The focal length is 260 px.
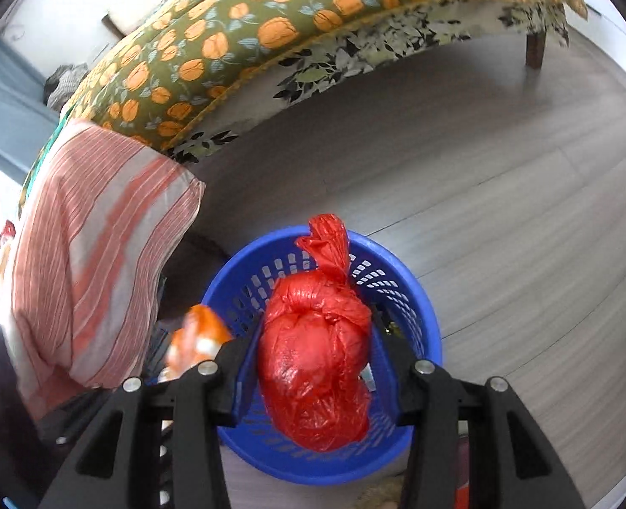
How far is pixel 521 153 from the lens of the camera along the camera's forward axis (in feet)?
1.36

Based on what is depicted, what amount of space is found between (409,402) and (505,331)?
0.43 metres

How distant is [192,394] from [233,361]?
22mm

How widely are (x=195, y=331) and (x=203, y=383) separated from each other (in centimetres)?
8.5

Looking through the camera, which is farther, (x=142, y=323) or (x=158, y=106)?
(x=158, y=106)

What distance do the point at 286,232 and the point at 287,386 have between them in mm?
189

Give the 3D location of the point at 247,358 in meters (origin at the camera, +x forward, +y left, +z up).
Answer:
(0.084, 0.023, -0.037)

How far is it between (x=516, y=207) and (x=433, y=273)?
232 mm

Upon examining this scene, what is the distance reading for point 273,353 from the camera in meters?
0.09

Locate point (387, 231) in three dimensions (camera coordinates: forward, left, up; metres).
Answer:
(0.488, -0.145, 0.046)

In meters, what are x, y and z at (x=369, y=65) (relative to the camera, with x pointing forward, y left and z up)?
(0.422, -0.116, 0.390)

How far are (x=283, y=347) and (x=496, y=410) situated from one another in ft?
0.25

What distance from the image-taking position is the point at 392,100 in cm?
58.0

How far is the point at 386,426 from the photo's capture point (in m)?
0.22

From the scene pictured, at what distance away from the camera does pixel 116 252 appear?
24.2cm

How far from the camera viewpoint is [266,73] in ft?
1.26

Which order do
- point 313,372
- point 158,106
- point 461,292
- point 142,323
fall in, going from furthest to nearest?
1. point 461,292
2. point 158,106
3. point 142,323
4. point 313,372

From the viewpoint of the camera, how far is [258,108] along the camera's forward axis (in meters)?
0.46

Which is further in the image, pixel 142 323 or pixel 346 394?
pixel 142 323

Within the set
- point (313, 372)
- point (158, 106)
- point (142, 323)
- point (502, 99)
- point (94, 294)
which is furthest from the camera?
point (502, 99)

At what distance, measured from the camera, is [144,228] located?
31.9 cm

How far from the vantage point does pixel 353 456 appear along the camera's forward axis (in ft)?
0.64

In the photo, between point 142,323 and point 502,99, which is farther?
point 502,99
